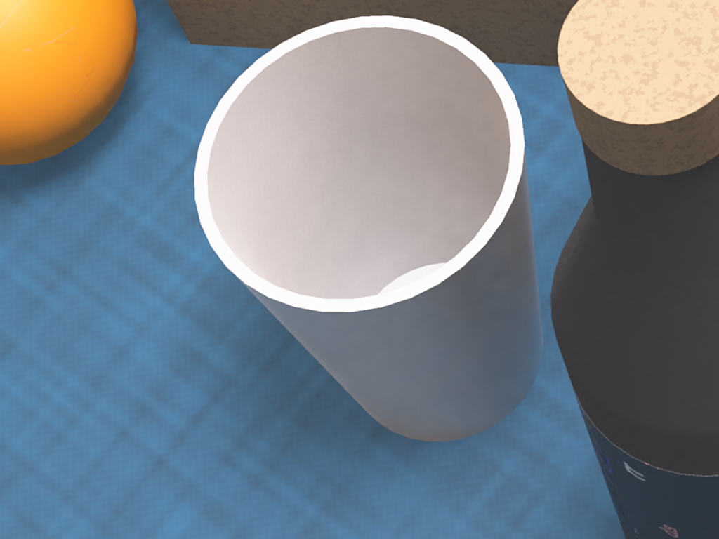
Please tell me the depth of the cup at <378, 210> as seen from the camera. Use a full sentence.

The camera sees the cup at <378, 210> at a depth of 57.6 centimetres.

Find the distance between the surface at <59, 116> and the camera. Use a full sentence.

Measured from the camera, the surface at <59, 116> is 61.0 centimetres away.

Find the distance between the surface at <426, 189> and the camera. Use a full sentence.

The picture puts the surface at <426, 189> at a depth of 57.1 centimetres.

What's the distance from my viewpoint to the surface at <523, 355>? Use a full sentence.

From the lens, the surface at <523, 355> is about 55.8 centimetres away.

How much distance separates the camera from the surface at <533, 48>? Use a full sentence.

The distance between the lens and the surface at <533, 48> is 61.9 centimetres.

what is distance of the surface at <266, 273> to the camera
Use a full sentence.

The surface at <266, 273> has a depth from the camera of 53.3 centimetres.

